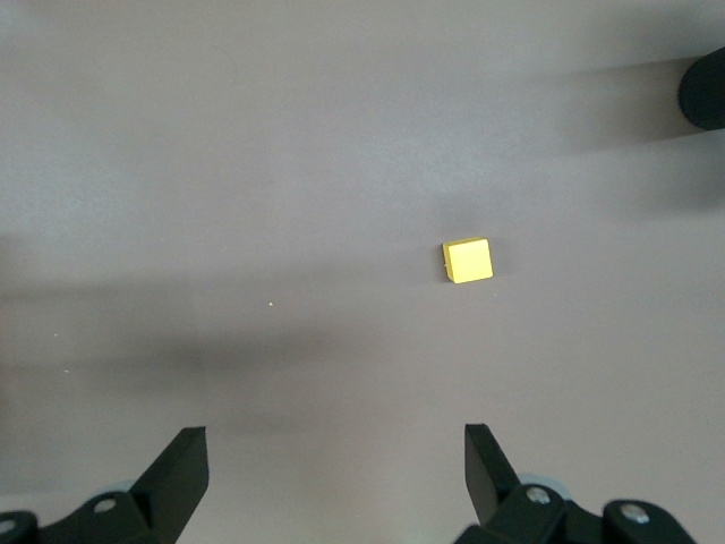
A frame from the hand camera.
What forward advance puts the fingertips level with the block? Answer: About 385 millimeters.
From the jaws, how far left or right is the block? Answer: Right by 142 millimeters.
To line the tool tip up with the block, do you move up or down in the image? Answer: Up.
